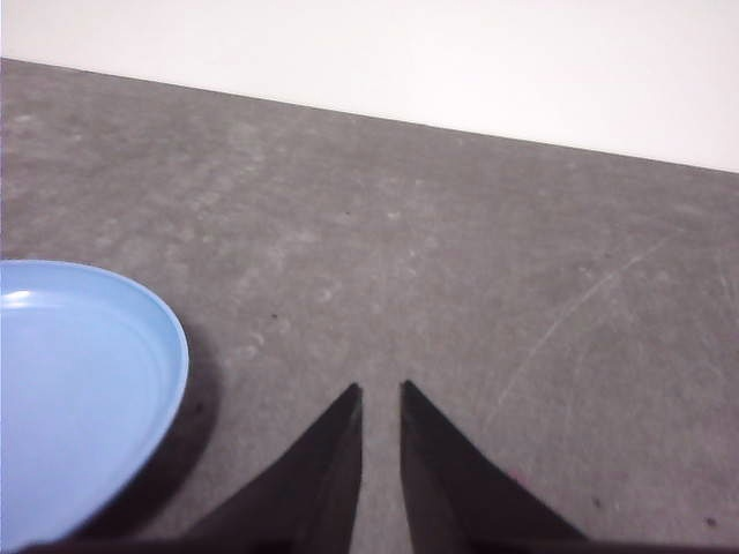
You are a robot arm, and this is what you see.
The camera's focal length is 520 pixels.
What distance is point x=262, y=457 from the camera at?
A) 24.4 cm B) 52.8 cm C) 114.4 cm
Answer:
A
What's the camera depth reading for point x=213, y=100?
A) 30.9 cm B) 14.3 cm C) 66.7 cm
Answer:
C
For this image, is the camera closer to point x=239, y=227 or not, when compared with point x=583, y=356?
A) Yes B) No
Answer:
B
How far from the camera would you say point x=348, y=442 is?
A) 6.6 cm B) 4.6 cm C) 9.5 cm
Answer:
C
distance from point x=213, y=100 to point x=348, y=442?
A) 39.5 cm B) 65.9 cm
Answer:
B
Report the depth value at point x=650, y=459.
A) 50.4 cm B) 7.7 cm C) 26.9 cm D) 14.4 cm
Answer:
C
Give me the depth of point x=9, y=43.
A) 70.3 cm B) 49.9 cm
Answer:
A
